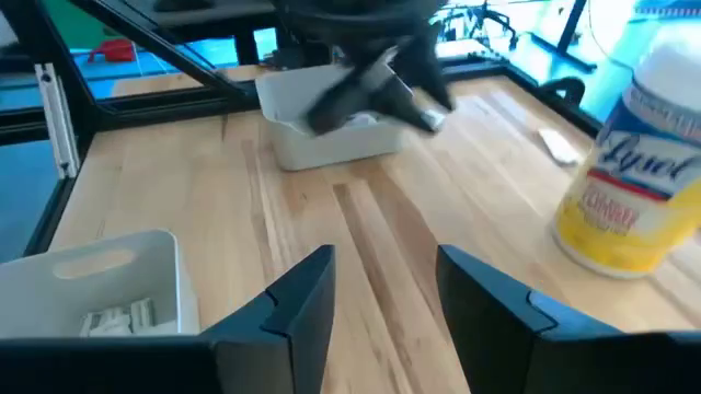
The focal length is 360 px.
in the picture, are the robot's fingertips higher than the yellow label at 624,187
No.

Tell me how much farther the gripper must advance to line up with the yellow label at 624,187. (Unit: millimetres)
Approx. 186mm.

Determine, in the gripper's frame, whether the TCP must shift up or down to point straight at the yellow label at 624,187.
Down.

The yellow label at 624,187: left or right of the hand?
Right.

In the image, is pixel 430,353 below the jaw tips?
Yes.

